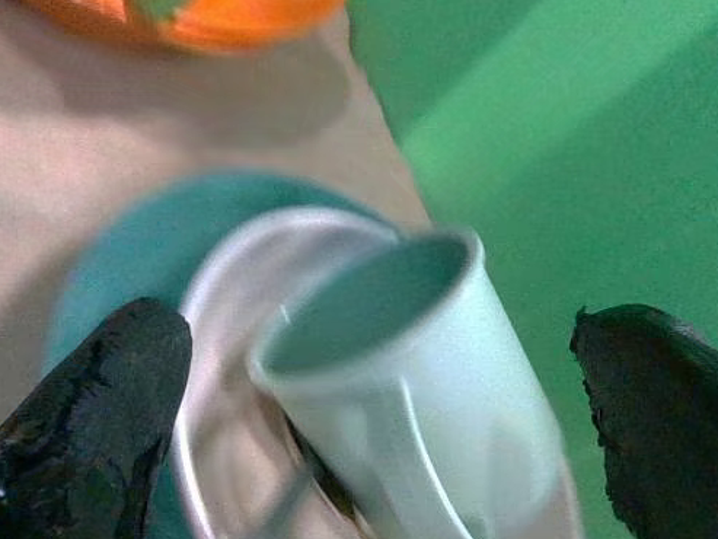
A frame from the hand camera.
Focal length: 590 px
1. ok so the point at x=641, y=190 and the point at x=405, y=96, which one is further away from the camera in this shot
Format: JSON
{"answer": "point at x=405, y=96"}
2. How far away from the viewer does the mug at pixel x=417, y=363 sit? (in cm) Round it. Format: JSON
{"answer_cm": 14}
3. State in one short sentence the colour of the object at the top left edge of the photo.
The object at the top left edge is mostly bright orange.
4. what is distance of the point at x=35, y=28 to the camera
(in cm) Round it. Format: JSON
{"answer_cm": 24}
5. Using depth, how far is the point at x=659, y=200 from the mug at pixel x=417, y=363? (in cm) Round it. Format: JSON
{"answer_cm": 21}
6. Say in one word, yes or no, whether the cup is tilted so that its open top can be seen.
Yes
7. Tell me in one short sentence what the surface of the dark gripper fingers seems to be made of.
The gripper fingers seem to be covered in a black rubbery or plastic material.
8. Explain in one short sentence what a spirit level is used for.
A spirit level is used to check whether a surface is perfectly horizontal or vertical.
